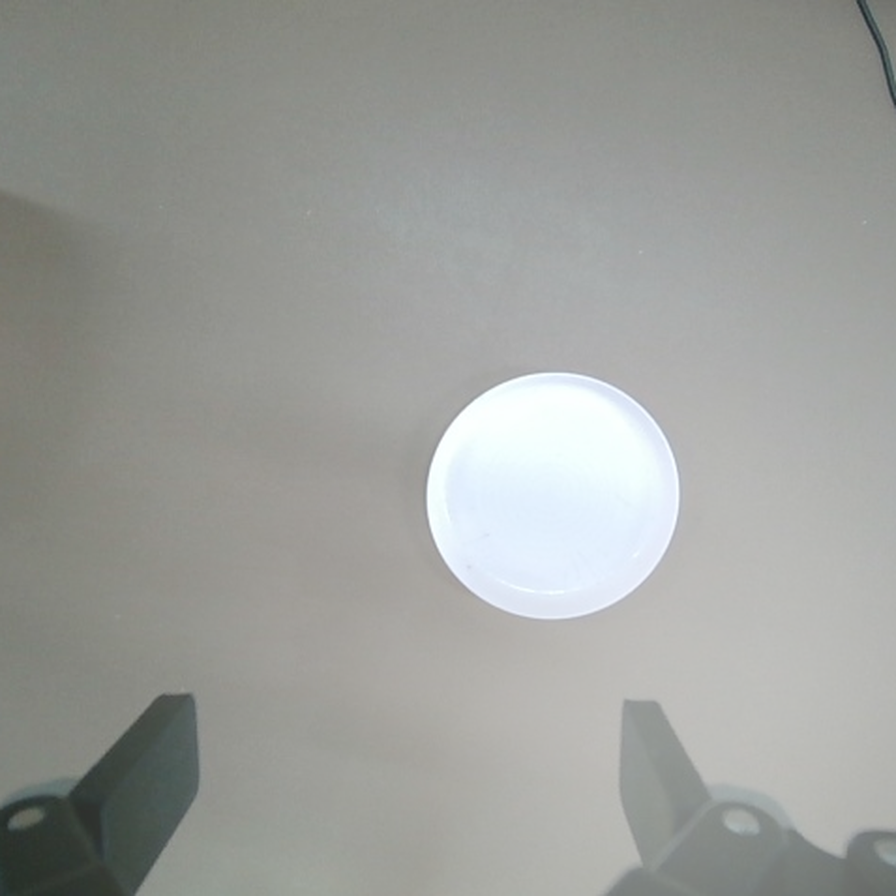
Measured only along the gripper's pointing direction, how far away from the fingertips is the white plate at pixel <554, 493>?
38.5 centimeters.
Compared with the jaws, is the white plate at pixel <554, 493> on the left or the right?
Right.
